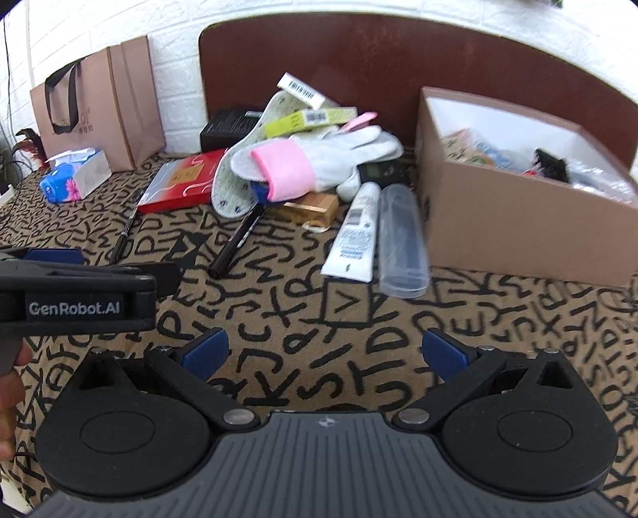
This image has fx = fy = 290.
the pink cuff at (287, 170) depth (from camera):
30.7 centimetres
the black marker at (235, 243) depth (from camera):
29.2 centimetres
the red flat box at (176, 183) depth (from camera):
36.2 centimetres
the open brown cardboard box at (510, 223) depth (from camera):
22.8 centimetres
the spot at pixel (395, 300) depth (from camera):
25.3 centimetres
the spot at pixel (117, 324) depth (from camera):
8.5 centimetres
